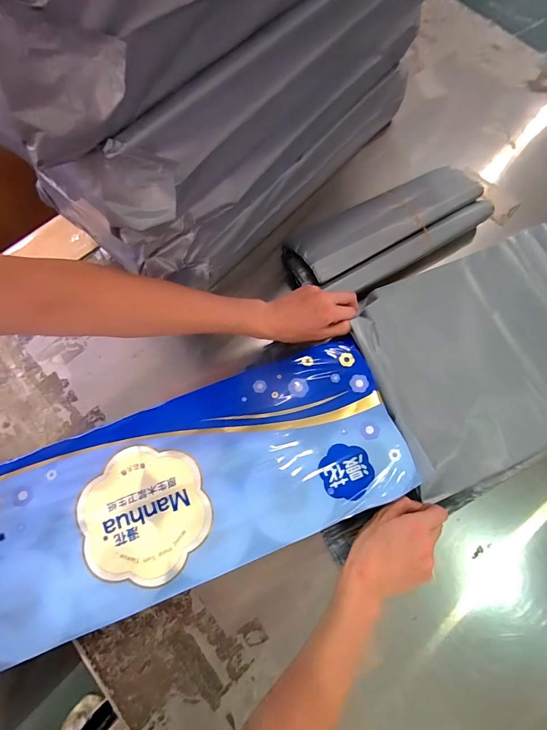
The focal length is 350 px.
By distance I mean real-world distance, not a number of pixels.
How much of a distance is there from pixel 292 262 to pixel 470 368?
0.34 meters

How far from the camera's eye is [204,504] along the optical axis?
405 mm

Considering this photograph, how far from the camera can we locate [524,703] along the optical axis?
1.05 metres

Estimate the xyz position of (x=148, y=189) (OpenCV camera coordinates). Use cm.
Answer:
(-11.8, -16.5, 32.8)

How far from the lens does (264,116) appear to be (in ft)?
1.28

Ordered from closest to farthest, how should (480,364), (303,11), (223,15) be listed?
(223,15)
(303,11)
(480,364)

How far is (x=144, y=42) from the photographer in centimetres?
25.4

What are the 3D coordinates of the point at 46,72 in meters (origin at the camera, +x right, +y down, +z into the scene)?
(-0.147, -0.189, 0.226)

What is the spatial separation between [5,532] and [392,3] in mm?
801

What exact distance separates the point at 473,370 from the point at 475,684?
4.122 feet

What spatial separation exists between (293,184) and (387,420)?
0.42 meters

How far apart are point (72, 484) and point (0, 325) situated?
0.701 ft

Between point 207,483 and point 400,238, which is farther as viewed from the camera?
point 400,238

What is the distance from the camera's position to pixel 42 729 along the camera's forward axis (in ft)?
3.18

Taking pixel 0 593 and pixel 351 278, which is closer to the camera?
pixel 0 593

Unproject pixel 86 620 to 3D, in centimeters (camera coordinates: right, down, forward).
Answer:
(-19.8, 27.1, 37.0)

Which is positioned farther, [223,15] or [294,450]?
[294,450]

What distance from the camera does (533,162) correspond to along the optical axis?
2.288ft

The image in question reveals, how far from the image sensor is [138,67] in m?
0.27

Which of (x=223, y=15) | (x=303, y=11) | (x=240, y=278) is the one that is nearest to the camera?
(x=223, y=15)

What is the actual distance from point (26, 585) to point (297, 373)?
38.3 cm

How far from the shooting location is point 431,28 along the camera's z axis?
799 mm

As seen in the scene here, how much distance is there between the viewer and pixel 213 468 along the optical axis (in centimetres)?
41.7
